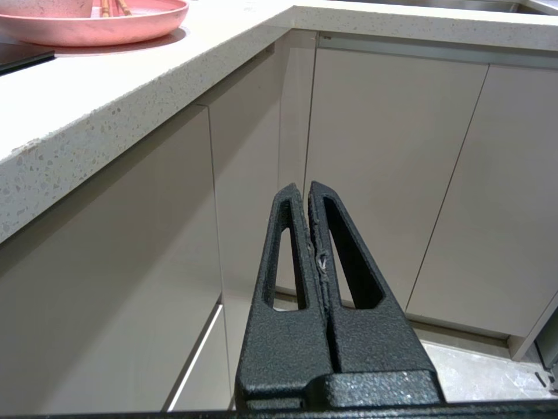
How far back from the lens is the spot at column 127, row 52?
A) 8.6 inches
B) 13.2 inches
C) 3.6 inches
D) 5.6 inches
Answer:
B) 13.2 inches
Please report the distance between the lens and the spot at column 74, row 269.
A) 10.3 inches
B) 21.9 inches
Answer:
A) 10.3 inches
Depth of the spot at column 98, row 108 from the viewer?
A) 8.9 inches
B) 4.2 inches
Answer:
A) 8.9 inches
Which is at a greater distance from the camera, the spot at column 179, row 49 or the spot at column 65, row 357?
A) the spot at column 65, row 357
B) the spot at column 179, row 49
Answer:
B) the spot at column 179, row 49
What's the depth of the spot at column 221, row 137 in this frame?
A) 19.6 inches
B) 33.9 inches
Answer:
A) 19.6 inches
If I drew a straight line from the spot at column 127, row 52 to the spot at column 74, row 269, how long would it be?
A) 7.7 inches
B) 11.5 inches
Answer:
A) 7.7 inches
